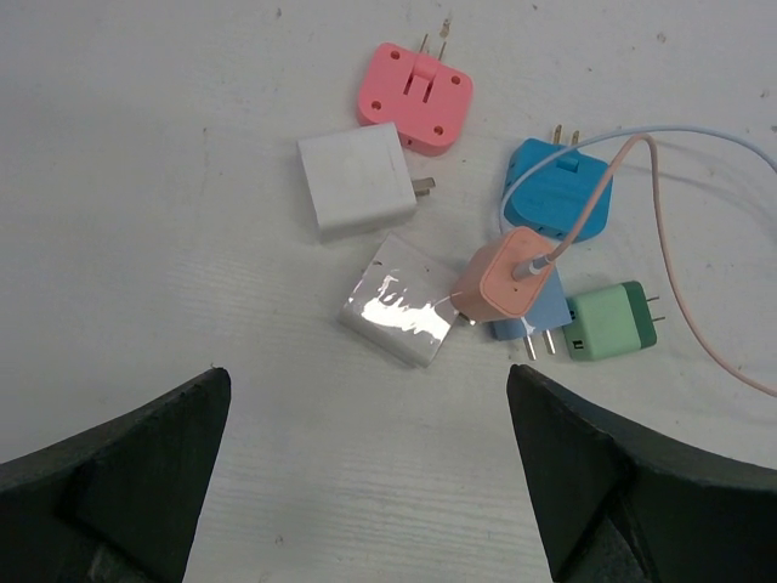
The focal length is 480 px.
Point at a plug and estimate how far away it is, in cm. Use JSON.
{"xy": [408, 90], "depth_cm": 28.7}
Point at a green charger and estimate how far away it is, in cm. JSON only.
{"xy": [613, 322], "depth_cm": 27.2}
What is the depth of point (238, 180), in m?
0.27
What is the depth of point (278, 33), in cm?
29.0
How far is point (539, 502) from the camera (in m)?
0.12
